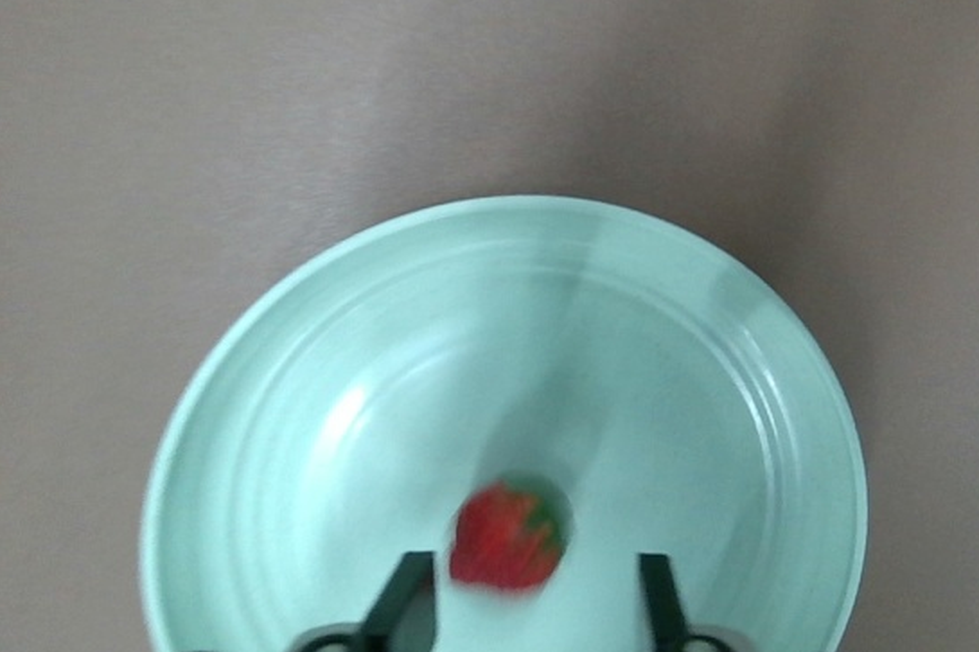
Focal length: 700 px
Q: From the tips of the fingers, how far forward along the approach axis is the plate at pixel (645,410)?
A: 4.7 cm.
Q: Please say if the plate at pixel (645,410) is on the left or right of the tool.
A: Right.
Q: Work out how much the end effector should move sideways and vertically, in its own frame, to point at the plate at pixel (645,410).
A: Right 3.0 cm, then up 3.4 cm.
